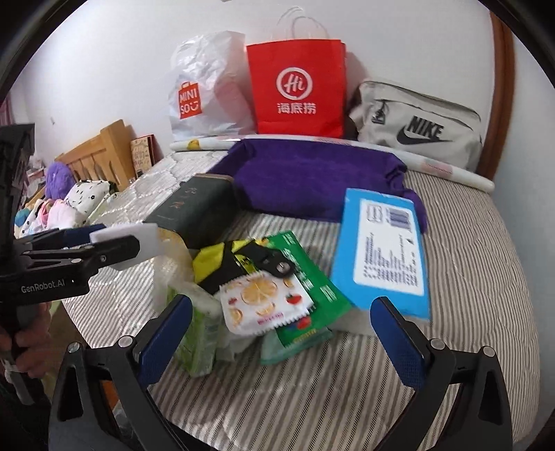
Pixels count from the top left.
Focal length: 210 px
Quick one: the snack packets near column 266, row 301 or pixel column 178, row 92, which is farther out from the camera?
Pixel column 178, row 92 sits farther back.
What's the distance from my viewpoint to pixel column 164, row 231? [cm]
21.8 cm.
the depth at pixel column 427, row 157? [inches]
Close to 14.6 in.
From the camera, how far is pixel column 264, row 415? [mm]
Looks like 136 mm.
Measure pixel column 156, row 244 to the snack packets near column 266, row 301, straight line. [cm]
Just about 10.5 cm.
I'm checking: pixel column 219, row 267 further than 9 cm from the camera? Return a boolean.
True
